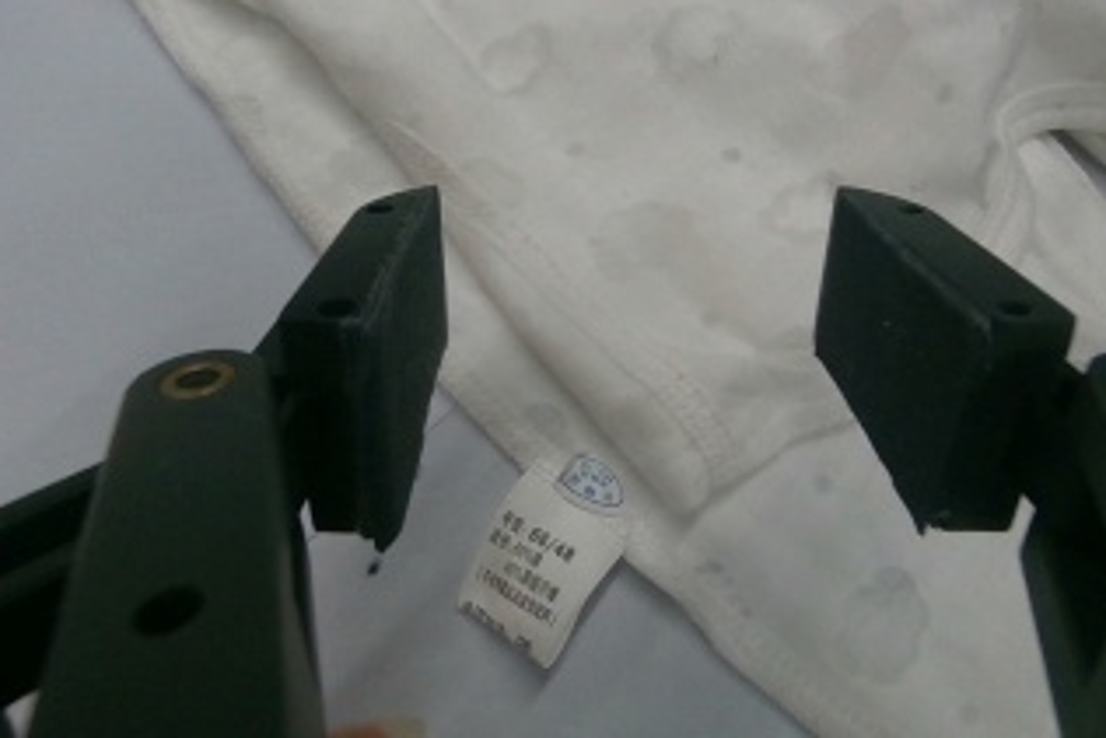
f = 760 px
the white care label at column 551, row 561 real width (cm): 2
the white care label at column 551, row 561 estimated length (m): 0.03
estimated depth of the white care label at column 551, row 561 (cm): 13
